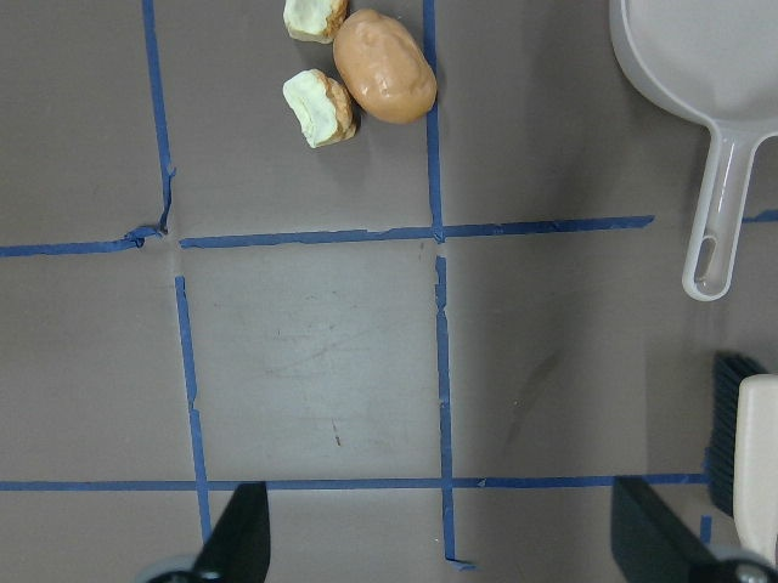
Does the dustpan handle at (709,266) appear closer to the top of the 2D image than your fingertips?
Yep

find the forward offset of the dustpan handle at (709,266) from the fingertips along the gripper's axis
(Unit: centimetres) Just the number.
26.0

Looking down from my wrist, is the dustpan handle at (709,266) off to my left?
Nope

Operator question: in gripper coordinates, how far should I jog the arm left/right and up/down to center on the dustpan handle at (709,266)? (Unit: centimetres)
right 21.7 / up 4.9

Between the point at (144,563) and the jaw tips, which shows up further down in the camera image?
The point at (144,563)

